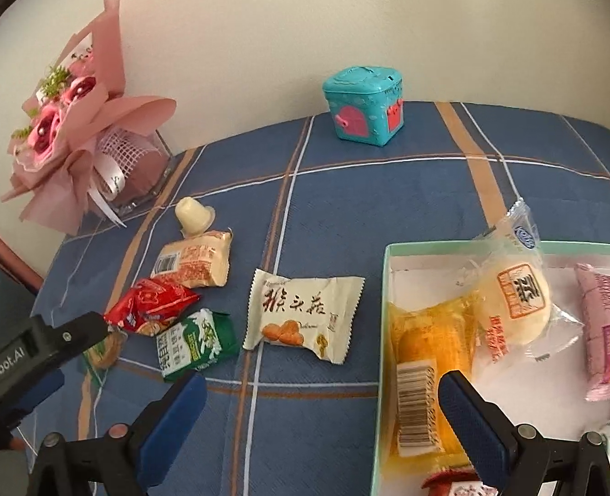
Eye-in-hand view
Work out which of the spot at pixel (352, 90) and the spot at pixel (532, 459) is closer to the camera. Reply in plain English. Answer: The spot at pixel (532, 459) is in front.
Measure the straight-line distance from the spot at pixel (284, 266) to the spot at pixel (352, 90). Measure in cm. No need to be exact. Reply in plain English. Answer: Roughly 20 centimeters.
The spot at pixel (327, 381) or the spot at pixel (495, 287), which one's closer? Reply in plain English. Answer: The spot at pixel (495, 287) is closer to the camera.
